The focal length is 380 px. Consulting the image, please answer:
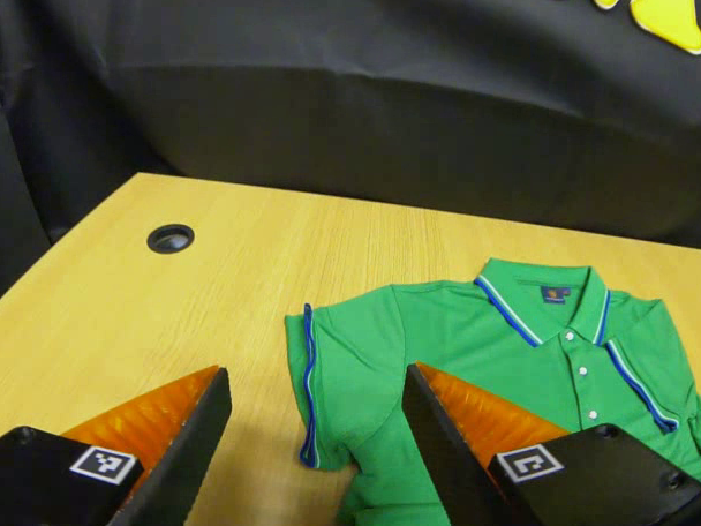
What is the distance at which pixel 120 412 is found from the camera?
9.6cm

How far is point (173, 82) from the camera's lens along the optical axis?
367 millimetres

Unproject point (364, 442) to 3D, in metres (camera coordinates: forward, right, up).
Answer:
(0.217, 0.011, -0.134)

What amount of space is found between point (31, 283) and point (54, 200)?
32.8 cm

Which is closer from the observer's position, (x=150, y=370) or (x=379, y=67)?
(x=150, y=370)

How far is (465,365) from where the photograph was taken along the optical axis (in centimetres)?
27.9

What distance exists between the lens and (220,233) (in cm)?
38.8

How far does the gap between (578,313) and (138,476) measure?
1.242ft

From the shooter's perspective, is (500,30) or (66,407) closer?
(66,407)

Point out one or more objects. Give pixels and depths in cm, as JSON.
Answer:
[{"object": "shirt", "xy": [502, 369], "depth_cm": 27.5}, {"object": "tabletop", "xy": [142, 323], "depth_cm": 27.2}]

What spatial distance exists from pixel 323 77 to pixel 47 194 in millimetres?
523

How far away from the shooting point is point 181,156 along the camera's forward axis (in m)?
0.460

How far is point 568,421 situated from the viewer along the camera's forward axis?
8.91 inches

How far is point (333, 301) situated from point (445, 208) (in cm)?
24.0

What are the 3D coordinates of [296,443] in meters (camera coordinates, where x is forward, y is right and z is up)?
(0.213, -0.032, -0.134)

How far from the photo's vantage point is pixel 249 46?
33.8 cm

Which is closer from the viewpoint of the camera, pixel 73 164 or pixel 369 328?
pixel 369 328

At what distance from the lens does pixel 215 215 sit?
416 millimetres
